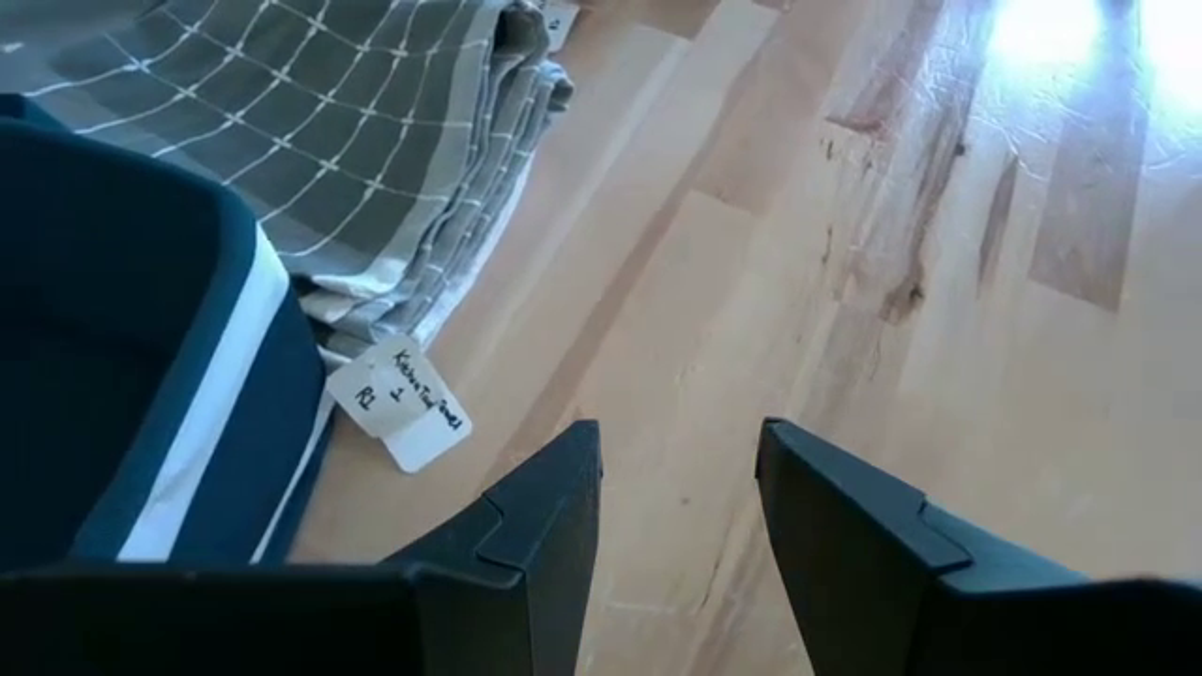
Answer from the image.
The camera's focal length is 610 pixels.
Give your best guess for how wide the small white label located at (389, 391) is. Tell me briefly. I'd estimate 5.4 cm.
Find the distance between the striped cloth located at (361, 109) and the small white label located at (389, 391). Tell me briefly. Straight line: 16.2 cm.
